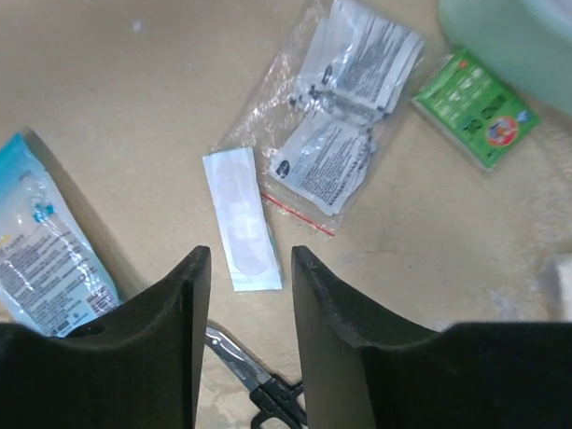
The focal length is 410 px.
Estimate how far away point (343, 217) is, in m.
0.24
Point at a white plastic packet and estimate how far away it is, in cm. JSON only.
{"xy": [4, 218], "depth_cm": 25.8}
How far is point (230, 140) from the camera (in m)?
0.24
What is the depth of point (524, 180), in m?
0.23
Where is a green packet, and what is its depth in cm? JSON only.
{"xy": [473, 107], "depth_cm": 20.5}
